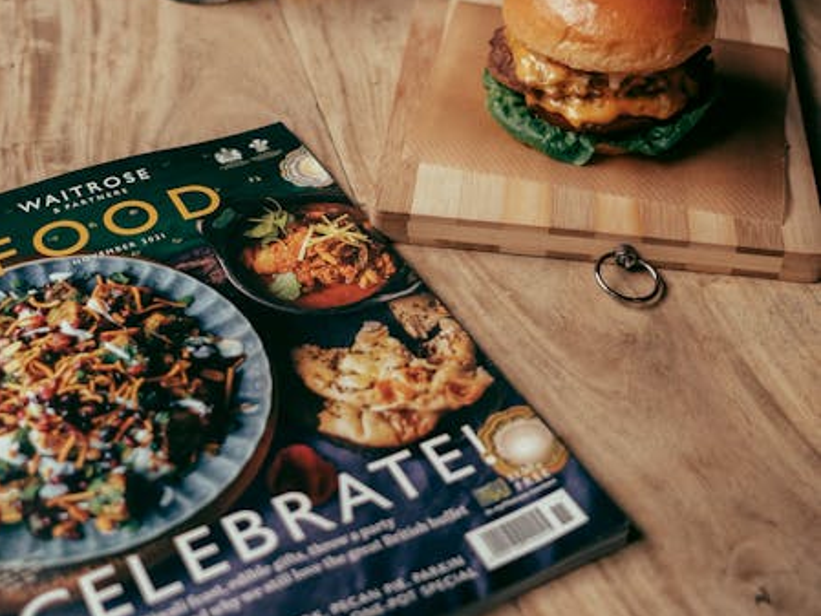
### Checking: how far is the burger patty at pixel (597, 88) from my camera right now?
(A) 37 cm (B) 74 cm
B

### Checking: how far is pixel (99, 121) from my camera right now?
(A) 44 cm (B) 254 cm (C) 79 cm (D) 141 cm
C

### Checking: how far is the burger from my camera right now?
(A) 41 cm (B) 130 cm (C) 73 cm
C

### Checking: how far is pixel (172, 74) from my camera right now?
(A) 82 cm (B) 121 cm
A

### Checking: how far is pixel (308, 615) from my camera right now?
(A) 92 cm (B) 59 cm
B

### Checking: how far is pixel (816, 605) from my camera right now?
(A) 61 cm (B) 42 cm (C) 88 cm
A

